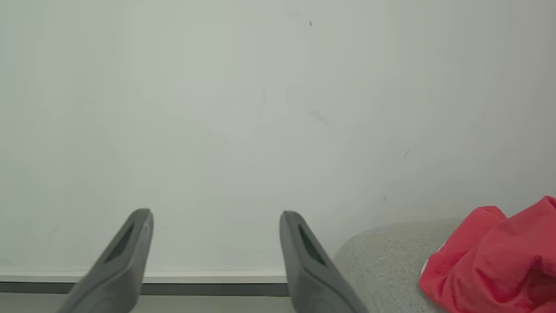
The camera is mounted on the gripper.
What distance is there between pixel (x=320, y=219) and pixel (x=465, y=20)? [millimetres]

That's roughly 417 millimetres.

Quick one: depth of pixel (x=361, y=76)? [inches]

The camera is 23 inches from pixel (x=361, y=76).

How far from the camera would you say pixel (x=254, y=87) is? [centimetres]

The camera is 57 centimetres from pixel (x=254, y=87).

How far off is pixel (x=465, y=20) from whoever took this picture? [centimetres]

56 centimetres from the camera.

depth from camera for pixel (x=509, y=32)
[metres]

The depth is 0.57 metres.

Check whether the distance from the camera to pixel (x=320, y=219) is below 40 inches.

Yes

